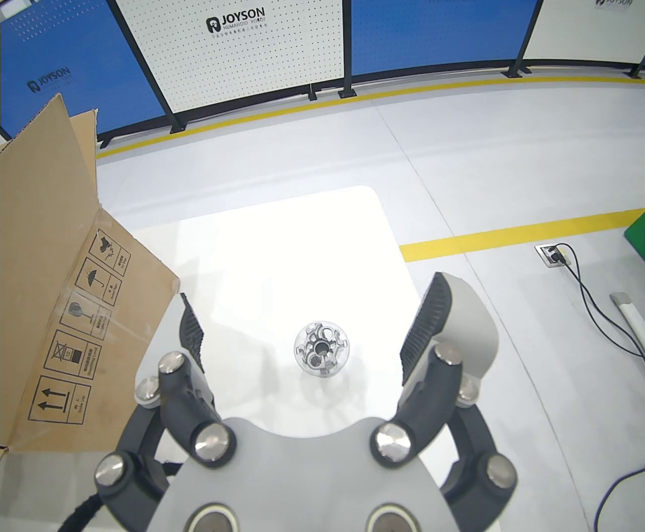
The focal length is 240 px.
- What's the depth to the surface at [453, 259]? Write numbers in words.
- One thousand forty-four millimetres
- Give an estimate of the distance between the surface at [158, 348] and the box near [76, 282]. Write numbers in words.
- Two hundred two millimetres
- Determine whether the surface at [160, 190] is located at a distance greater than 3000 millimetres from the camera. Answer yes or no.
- No
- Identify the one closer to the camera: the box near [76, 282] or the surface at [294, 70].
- The box near [76, 282]
